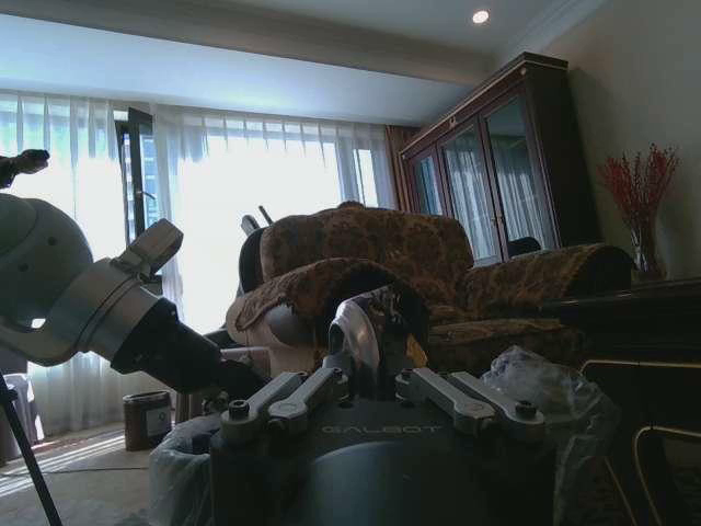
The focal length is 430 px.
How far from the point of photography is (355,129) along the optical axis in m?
4.141

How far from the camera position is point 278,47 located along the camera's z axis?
287.3 cm

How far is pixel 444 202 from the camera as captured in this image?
3.595 meters

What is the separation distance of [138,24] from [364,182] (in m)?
2.199

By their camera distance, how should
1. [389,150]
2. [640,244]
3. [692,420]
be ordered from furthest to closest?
1. [389,150]
2. [640,244]
3. [692,420]

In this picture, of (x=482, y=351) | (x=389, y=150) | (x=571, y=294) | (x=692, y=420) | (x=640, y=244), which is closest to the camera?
(x=692, y=420)

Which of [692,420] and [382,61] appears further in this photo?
[382,61]

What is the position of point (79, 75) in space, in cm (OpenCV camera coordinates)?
(-182.2, -131.6, 292.0)

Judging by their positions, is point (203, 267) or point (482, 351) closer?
point (482, 351)

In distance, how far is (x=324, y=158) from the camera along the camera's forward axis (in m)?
3.982

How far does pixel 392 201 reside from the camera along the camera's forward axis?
161.28 inches

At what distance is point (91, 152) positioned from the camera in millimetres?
3218

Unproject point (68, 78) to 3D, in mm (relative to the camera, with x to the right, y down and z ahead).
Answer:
(-1909, -1301, 2938)

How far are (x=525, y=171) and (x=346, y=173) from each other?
5.534 ft

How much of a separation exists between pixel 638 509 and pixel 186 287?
10.382ft

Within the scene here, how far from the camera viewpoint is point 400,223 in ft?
6.145

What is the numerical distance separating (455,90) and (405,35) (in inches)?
27.00

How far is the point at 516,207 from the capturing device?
2948mm

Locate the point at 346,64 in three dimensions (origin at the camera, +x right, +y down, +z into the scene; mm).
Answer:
(17, -1453, 3065)

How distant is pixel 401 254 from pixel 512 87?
1820 mm

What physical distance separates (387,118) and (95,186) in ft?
8.358

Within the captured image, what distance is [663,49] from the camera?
94.15 inches

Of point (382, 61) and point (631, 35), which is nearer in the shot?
point (631, 35)
